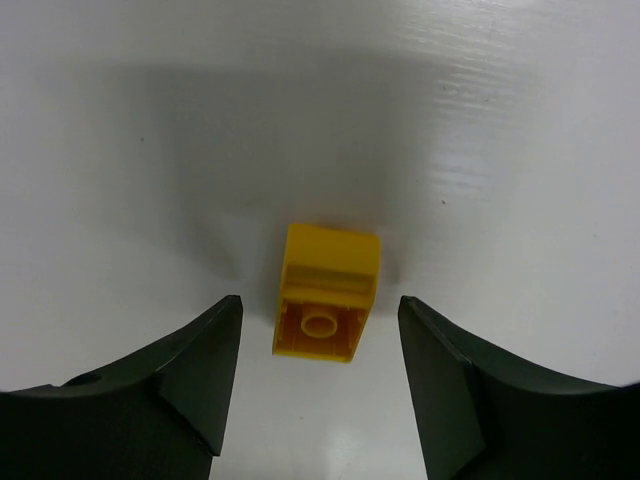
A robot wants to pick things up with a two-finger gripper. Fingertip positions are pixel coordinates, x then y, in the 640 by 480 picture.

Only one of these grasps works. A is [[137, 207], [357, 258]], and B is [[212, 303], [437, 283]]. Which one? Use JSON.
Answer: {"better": "B", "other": "finger_hits_object"}

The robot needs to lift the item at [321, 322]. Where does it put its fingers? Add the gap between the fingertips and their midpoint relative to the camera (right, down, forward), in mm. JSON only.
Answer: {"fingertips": [[251, 276], [391, 294]], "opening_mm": 54, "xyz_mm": [-2, 16, 151]}

